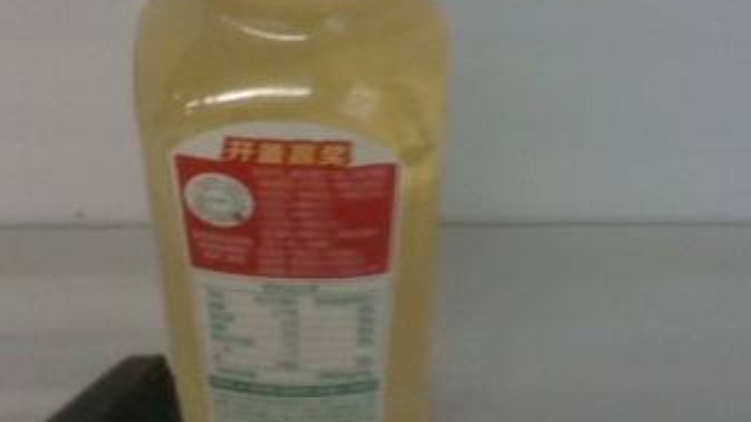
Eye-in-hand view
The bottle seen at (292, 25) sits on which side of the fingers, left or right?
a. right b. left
b.
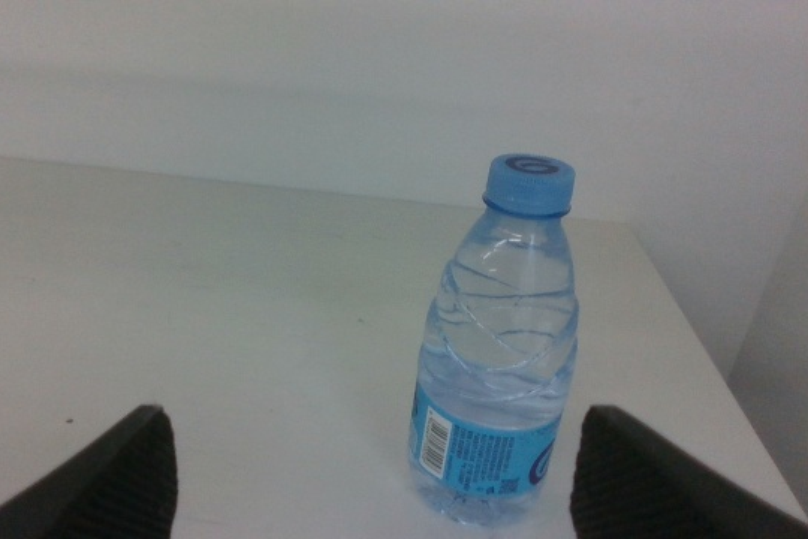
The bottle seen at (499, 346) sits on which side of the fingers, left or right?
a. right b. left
a.
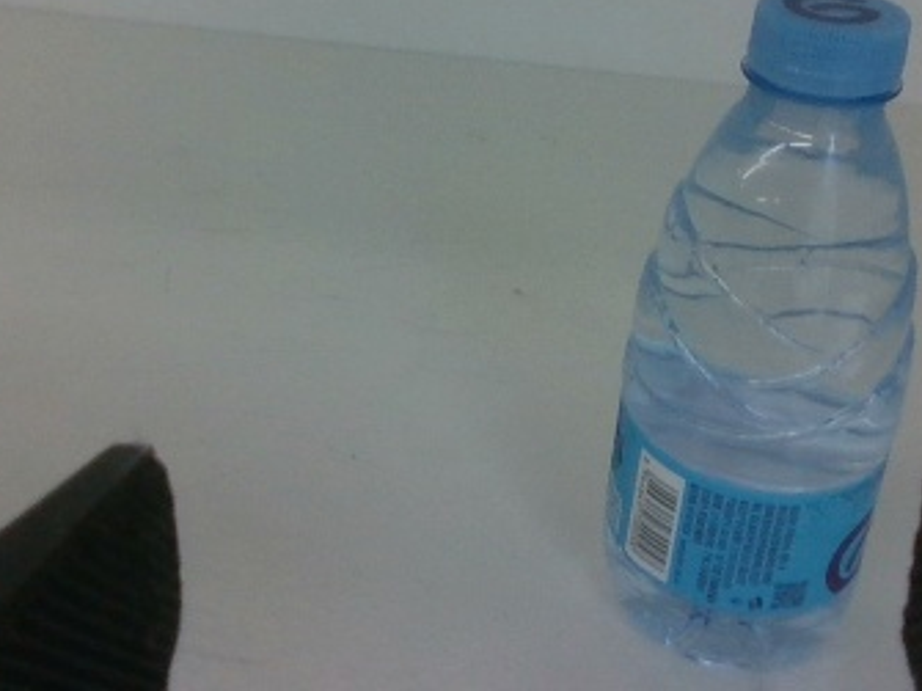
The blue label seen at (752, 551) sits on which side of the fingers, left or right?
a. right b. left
a.
